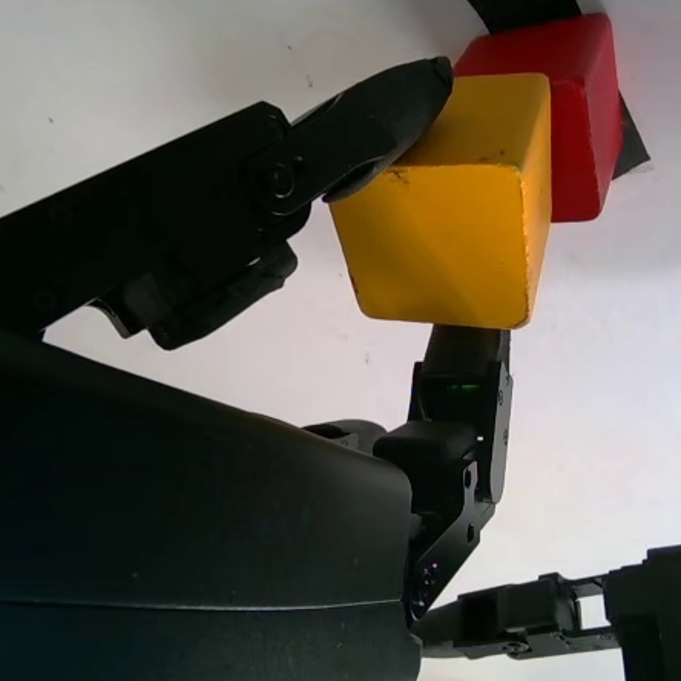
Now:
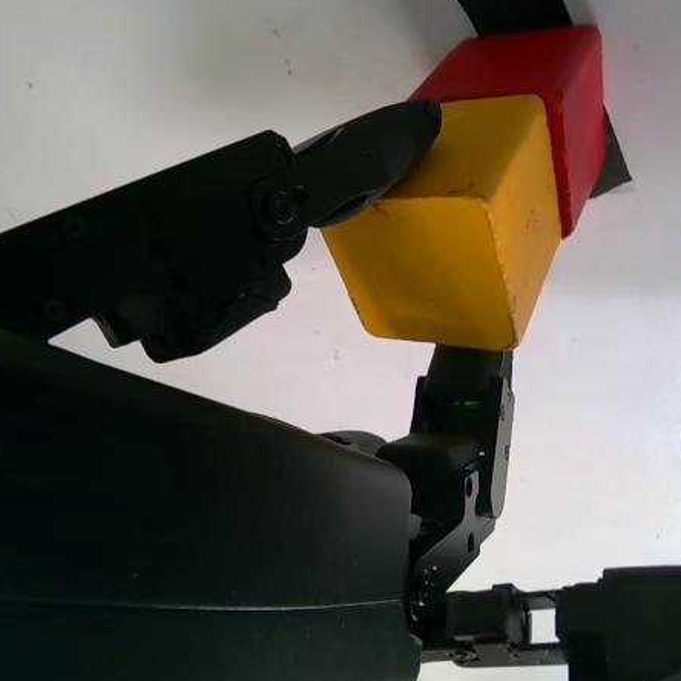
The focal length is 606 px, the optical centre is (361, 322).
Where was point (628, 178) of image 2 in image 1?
[646, 158]
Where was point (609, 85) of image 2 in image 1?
[621, 68]
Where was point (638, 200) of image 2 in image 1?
[657, 178]
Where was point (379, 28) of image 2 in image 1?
[392, 34]
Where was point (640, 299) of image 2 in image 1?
[666, 275]
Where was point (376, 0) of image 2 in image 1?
[387, 8]
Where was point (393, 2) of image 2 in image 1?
[404, 8]
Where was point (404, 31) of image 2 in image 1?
[416, 35]
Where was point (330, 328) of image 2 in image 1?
[358, 332]
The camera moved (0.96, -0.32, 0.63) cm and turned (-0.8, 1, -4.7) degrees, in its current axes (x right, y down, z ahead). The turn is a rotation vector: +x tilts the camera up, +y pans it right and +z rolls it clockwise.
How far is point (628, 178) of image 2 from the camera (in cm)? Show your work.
Match in image 1: (646, 158)
Lens distortion: small
Without the rotation = (646, 158) rotated by (0.8, -1, 4.7) degrees = (647, 174)
Shift in x = 647 − 628 = 19 px
Pixels from centre = 647 − 361 = 286 px
Depth = (focal length × move right − pixels from centre × move ahead) / shift = (606 × 0.96 − 286 × 0.63) / 19 = (581.76 − 180.18) / 19 = 401.58 / 19 = 21.1 cm
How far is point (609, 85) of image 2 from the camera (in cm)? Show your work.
Match in image 1: (621, 68)
Lens distortion: small
Without the rotation = (621, 68) rotated by (0.8, -1, 4.7) degrees = (630, 82)
Shift in x = 630 − 609 = 21 px
Pixels from centre = 630 − 361 = 269 px
Depth = (focal length × move right − pixels from centre × move ahead) / shift = (606 × 0.96 − 269 × 0.63) / 21 = (581.76 − 169.47) / 21 = 412.29 / 21 = 19.6 cm
